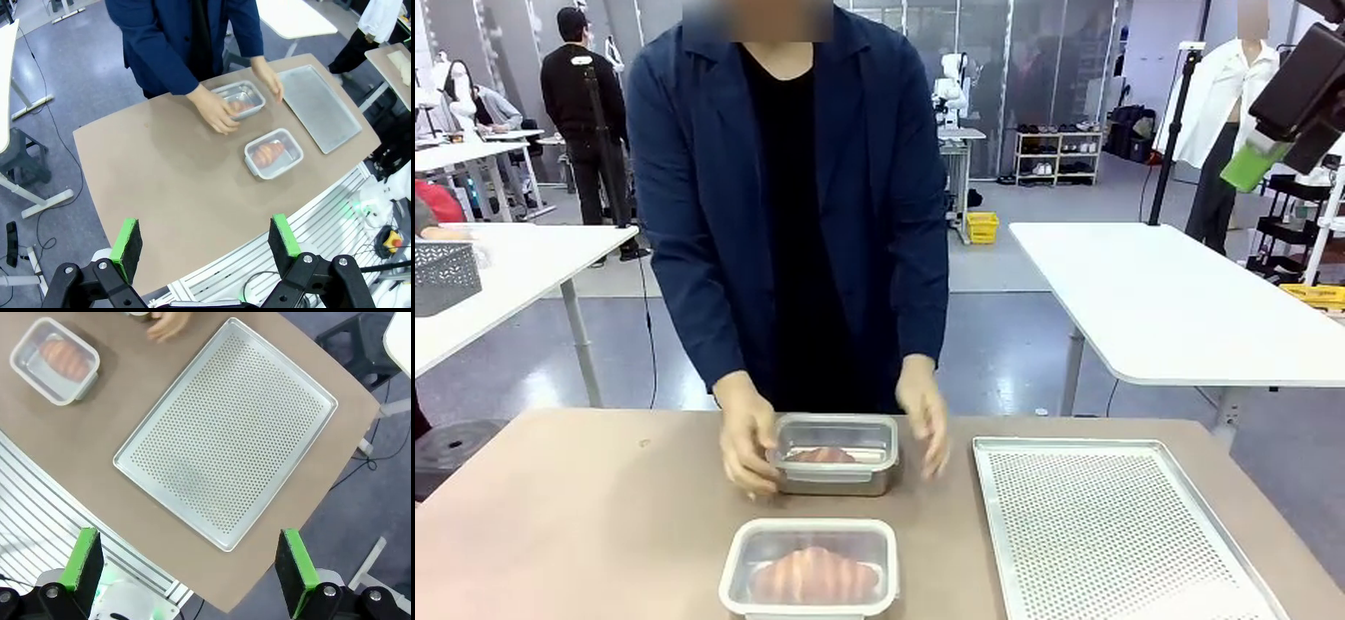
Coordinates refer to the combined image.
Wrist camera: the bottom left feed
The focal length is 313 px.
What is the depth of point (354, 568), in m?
1.503
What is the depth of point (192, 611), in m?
1.490
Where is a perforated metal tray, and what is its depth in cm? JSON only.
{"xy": [226, 429], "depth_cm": 63.4}
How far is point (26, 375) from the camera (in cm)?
57.4
